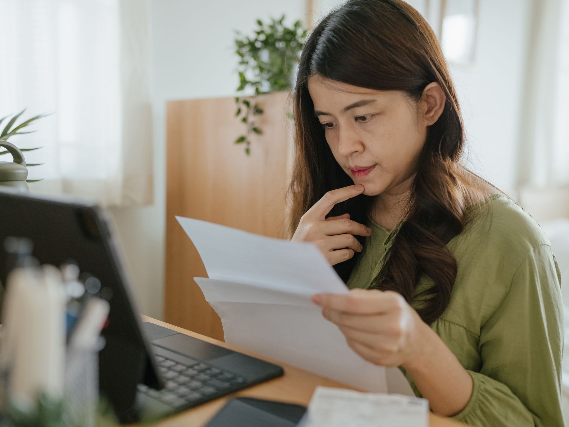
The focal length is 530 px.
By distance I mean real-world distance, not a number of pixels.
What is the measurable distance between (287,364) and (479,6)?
294 centimetres

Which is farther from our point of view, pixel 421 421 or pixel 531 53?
pixel 531 53

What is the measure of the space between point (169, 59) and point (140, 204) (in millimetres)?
601

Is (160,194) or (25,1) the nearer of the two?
(25,1)

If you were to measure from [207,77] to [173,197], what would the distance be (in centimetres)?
56

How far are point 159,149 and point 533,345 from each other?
170cm

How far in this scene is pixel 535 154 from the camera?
135 inches

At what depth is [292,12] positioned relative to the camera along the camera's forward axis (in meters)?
2.44

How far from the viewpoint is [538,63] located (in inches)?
135

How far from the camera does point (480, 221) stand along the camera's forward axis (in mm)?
887

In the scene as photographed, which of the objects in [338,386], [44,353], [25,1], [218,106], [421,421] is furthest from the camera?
[218,106]

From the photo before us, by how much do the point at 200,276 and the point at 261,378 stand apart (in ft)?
4.67

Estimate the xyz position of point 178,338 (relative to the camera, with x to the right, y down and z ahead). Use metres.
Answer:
(-0.15, 0.18, 0.73)

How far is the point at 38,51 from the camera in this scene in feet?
5.29

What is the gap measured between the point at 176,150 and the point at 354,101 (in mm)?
1282

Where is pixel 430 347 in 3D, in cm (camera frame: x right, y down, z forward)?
(17, 16, 63)

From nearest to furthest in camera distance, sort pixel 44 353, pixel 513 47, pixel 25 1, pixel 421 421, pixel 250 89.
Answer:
pixel 44 353 → pixel 421 421 → pixel 25 1 → pixel 250 89 → pixel 513 47

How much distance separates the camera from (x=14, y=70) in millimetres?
1569

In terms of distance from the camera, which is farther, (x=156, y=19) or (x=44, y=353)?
(x=156, y=19)

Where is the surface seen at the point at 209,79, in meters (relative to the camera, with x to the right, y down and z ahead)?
(-0.32, -0.57, 2.24)

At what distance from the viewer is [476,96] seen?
10.4 feet

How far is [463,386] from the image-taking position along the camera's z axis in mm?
671

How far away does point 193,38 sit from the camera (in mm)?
2152
